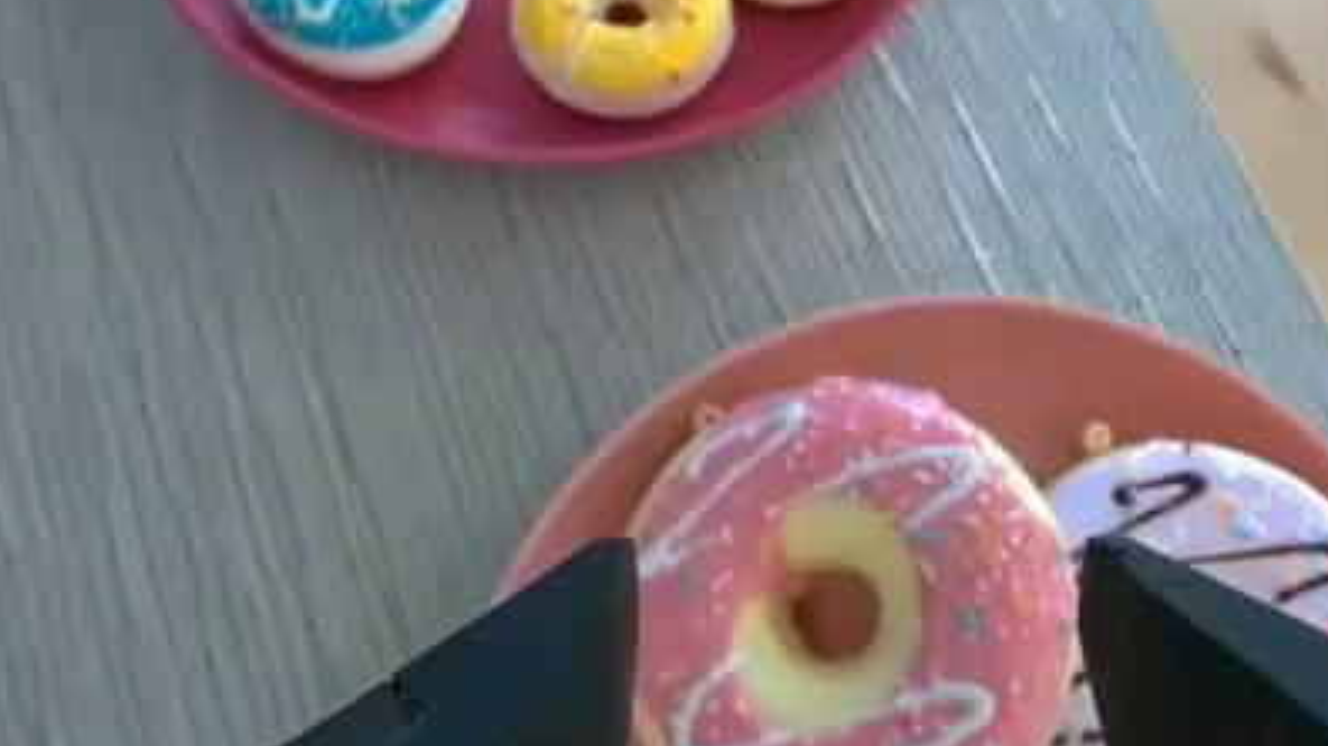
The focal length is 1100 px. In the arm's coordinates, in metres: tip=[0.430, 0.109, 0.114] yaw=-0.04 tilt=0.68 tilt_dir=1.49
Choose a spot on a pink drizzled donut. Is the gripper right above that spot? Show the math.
Pink drizzled donut: at (838, 619)
Where the gripper would land: (825, 676)
Gap right in the picture ≈ 0.003 m
Gap up in the picture ≈ 0.010 m
Picture right, in the arm's axes = (cos(yaw), sin(yaw)) = (cos(-0.04), sin(-0.04)) = (0.999, -0.040)
Picture up, in the arm's axes = (-sin(yaw), cos(yaw)) = (0.040, 0.999)
Move = gap right * picture right + gap up * picture up = 0.003 * (0.999, -0.040) + 0.010 * (0.040, 0.999) = (0.003, 0.010) m
Target = tip + move = (0.430, 0.109) + (0.003, 0.010) = (0.433, 0.119) m
Length of the move = sqrt(0.003^2 + 0.010^2) = 0.010 m
Lined up (within 0.02 m)? 0.010 < 0.02, so yes
